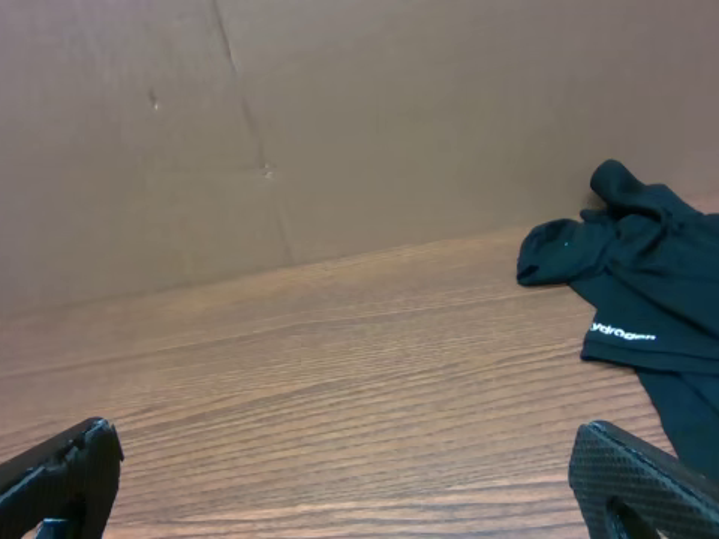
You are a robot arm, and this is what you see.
In this picture, how far from the camera is the black cloth at pixel (703, 285)? About 37.9 cm
Q: lateral offset of the black cloth at pixel (703, 285) from the end effector's fingertips. Right: 28.1 cm
